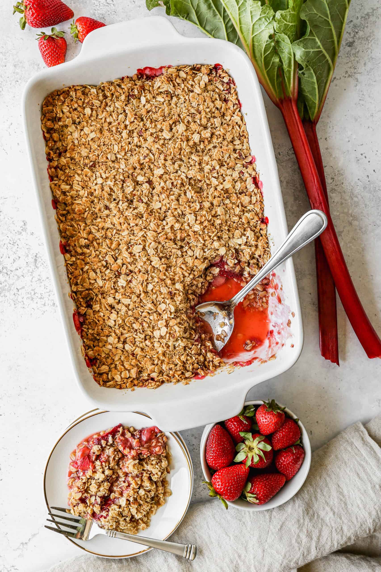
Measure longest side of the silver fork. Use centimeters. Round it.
16
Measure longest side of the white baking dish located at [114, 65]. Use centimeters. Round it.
39
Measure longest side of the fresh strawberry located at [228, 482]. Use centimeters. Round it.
5
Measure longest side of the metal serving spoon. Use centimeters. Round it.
16
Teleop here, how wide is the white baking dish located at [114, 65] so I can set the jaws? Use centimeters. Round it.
23
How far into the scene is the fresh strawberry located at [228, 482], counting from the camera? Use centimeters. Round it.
52
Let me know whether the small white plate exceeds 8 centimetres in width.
Yes
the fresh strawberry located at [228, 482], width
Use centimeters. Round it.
3
